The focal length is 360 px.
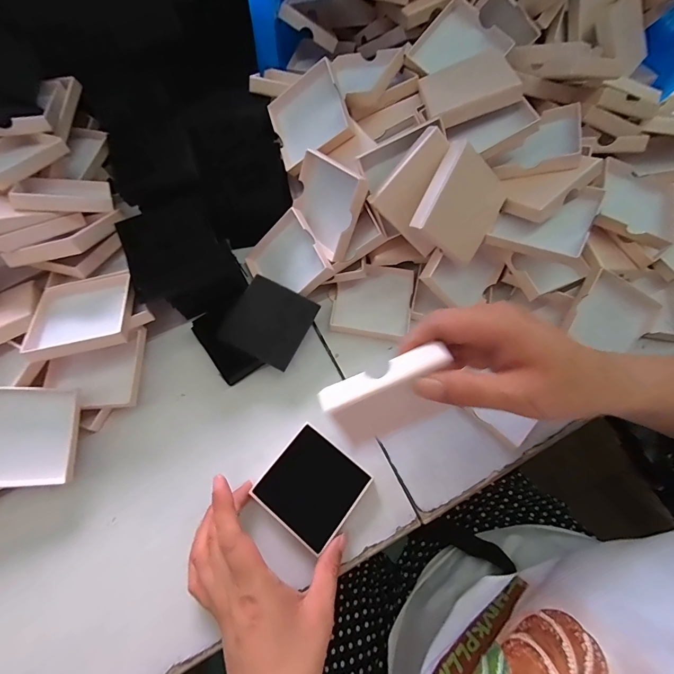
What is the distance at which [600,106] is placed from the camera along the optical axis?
0.37m

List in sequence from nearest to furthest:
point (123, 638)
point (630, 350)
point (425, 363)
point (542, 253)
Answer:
point (425, 363)
point (123, 638)
point (542, 253)
point (630, 350)

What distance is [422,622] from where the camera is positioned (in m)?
0.36

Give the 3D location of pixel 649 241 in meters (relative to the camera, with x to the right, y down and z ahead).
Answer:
(0.317, -0.097, 0.368)

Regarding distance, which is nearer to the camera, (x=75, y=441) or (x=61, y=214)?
(x=75, y=441)

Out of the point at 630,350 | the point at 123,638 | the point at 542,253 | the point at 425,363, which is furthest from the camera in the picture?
the point at 630,350

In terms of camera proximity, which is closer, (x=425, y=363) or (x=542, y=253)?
(x=425, y=363)

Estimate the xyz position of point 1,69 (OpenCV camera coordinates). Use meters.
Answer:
(-0.332, -0.264, 0.359)

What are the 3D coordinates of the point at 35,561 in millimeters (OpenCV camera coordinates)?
(-237, 176, 286)

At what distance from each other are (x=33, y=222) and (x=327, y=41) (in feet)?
1.35

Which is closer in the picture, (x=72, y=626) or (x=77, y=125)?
(x=72, y=626)

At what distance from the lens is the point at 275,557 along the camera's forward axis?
0.29 meters

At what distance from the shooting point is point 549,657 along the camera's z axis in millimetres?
208

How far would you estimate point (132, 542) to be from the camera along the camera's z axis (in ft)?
0.96

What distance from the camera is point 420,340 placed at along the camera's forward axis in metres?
0.22

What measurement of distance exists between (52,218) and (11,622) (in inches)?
12.69

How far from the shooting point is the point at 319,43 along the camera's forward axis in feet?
1.55

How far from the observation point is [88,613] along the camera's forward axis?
10.81 inches

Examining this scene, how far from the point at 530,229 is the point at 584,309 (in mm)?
116

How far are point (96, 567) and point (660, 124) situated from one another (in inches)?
27.48

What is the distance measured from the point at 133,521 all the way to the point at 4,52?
46.4cm

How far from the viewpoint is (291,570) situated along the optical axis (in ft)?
0.94

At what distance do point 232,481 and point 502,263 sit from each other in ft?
1.08
